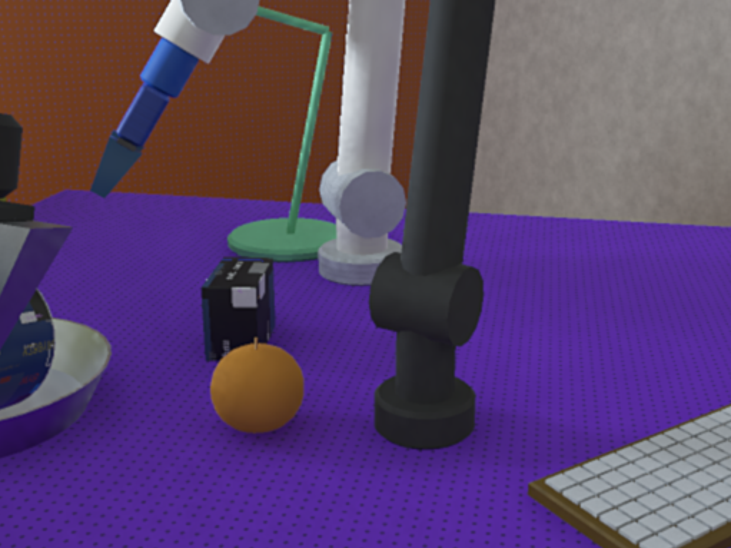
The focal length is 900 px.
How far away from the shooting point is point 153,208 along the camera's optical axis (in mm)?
1499

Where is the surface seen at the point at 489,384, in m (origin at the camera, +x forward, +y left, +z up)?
(0.874, -0.122, -0.107)

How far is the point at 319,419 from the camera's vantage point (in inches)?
31.90

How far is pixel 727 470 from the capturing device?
0.687 meters

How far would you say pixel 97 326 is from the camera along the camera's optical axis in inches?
40.15

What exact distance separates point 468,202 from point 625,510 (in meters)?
0.268

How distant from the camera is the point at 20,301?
0.353m

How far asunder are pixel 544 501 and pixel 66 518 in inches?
13.73

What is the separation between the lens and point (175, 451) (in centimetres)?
76.2

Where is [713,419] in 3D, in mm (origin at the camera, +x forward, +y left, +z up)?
(767, -303, -128)

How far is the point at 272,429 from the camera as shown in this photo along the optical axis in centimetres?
77.7

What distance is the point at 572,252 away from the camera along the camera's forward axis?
1.276 m

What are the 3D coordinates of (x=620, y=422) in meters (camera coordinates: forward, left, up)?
(0.797, -0.229, -0.134)

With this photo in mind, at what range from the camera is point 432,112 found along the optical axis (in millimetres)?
711
